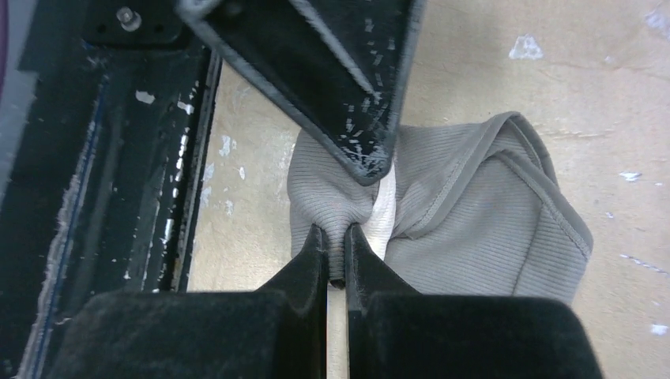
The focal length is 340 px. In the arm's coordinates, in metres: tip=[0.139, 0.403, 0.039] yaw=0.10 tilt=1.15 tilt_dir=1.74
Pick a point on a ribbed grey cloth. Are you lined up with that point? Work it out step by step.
Ribbed grey cloth: at (491, 237)
Going straight down, the gripper lands at: (346, 238)
Gap right in the image ~ 0.069 m
Gap up in the image ~ -0.002 m
Image right, in the arm's axes = (cos(yaw), sin(yaw)) = (cos(0.10), sin(0.10)) = (0.995, 0.100)
Image up, in the arm's axes = (-sin(yaw), cos(yaw)) = (-0.100, 0.995)
Move = gap right * image right + gap up * image up = 0.069 * (0.995, 0.100) + (-0.002) * (-0.100, 0.995) = (0.069, 0.005) m
Target = tip + move = (0.139, 0.403) + (0.069, 0.005) = (0.208, 0.408) m
Distance to move = sqrt(0.069**2 + 0.005**2) = 0.069 m
Lined up (within 0.02 m)? 0.069 >= 0.02, so no
